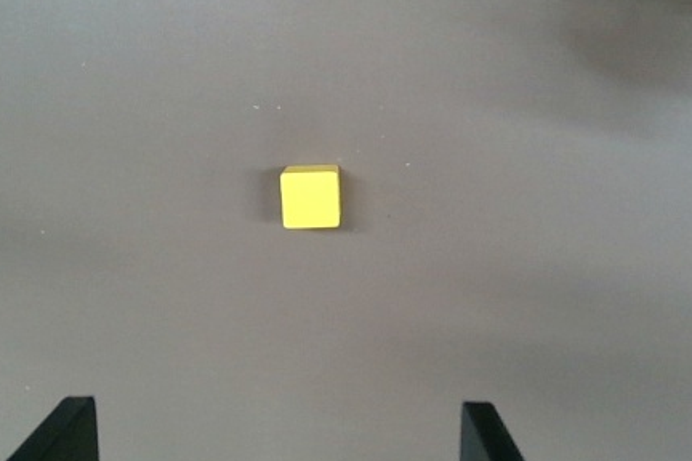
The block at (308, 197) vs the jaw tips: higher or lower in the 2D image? higher
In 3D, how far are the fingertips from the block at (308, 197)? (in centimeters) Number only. 38.3
